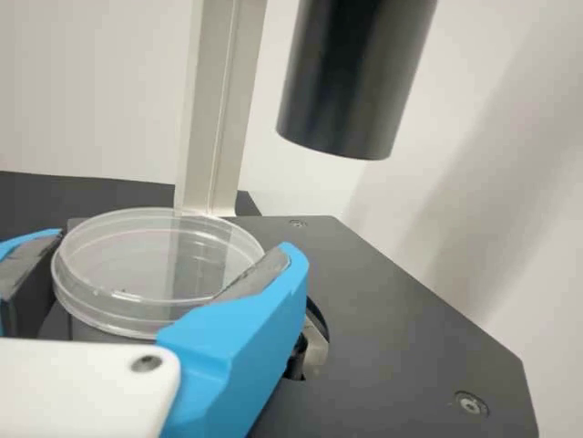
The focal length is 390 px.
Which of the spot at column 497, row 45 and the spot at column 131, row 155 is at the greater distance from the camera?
The spot at column 131, row 155
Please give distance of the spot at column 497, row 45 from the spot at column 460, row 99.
~0.038m
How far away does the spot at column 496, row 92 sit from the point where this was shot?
~0.243m
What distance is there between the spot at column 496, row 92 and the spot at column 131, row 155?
~0.593m
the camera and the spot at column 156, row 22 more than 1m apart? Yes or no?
No
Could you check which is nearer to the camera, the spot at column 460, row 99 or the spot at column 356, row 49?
The spot at column 356, row 49
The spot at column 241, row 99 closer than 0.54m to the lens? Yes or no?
Yes
